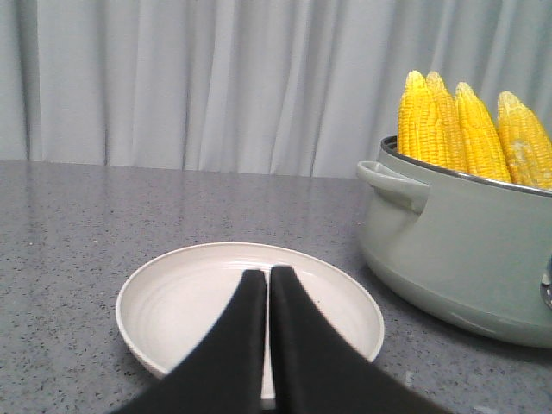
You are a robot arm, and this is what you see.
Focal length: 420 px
Operator: How far does the spot at [495, 385] lie from the point of view of this shot? Use inches. Round it. Return JSON.
Robot: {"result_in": 12}
Operator: Tell me if the white plate located at [191, 297] is nearer to the camera than 7.8 inches. Return JSON.
Robot: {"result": false}
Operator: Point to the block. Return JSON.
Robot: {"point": null}
